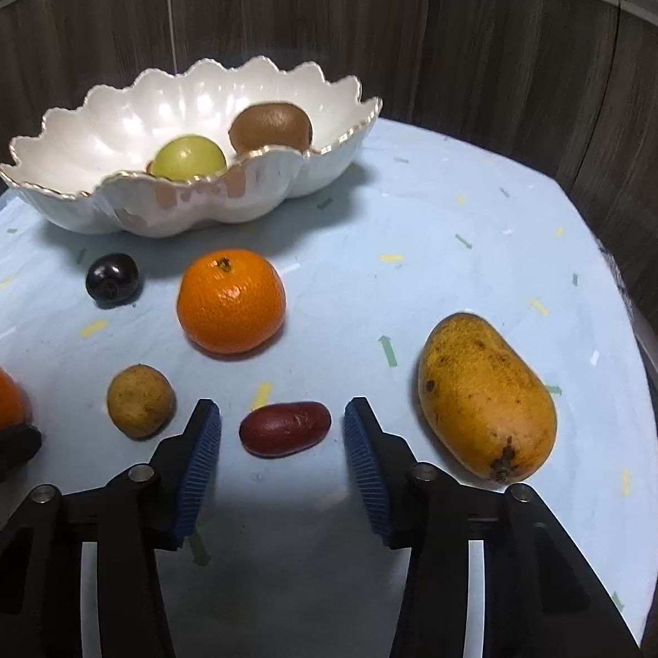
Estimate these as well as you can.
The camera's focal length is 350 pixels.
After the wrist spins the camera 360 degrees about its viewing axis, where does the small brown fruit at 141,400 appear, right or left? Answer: left
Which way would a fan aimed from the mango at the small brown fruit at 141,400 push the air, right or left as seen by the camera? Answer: left
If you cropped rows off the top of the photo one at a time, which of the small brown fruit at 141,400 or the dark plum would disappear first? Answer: the dark plum
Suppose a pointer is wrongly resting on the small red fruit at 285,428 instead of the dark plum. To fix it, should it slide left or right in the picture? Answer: left
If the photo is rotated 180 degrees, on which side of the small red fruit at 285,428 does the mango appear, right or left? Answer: left
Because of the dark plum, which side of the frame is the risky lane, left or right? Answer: left
